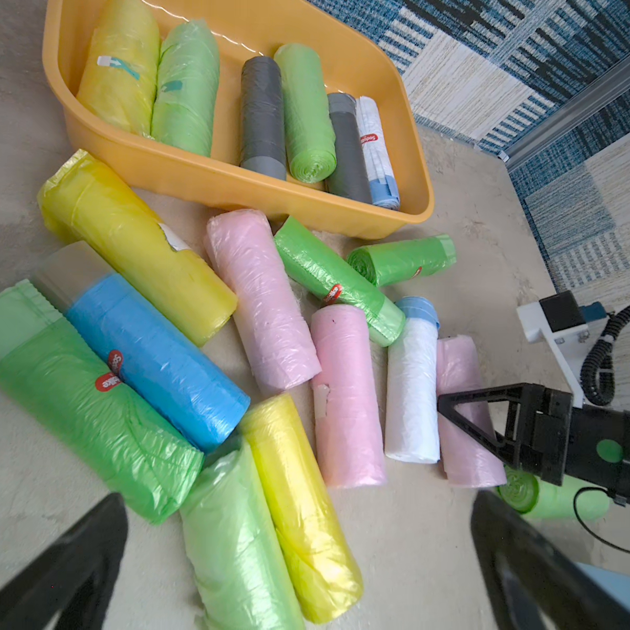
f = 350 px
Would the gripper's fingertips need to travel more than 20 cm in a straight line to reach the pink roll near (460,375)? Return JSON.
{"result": true}
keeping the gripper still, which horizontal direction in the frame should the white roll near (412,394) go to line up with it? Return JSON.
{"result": "left"}
